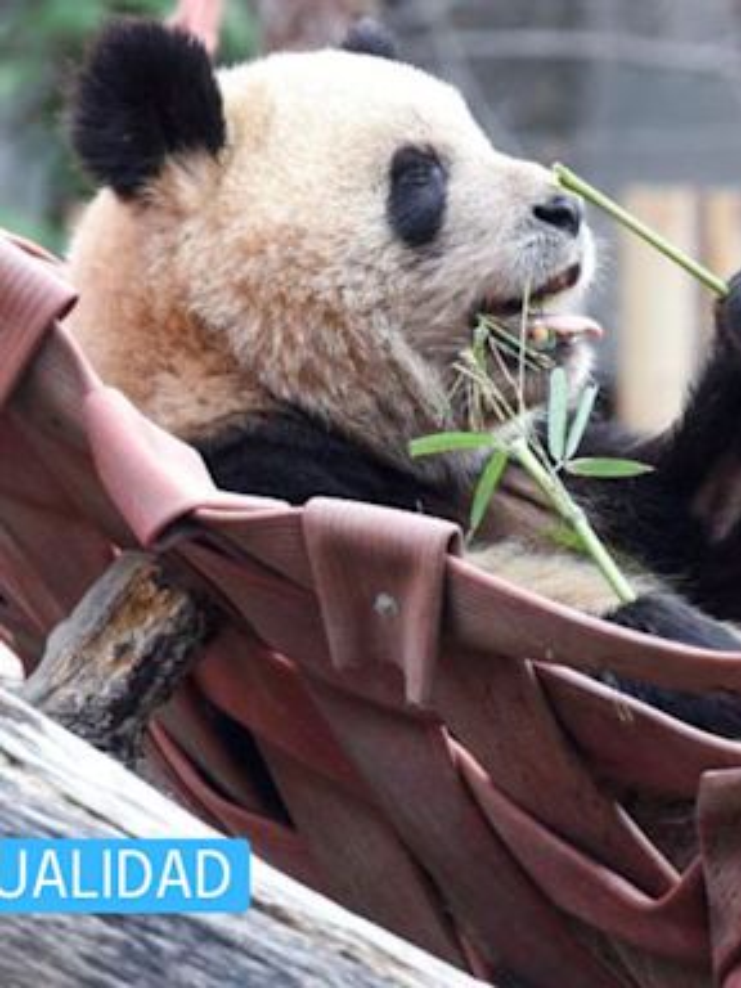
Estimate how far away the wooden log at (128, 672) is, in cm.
432.8
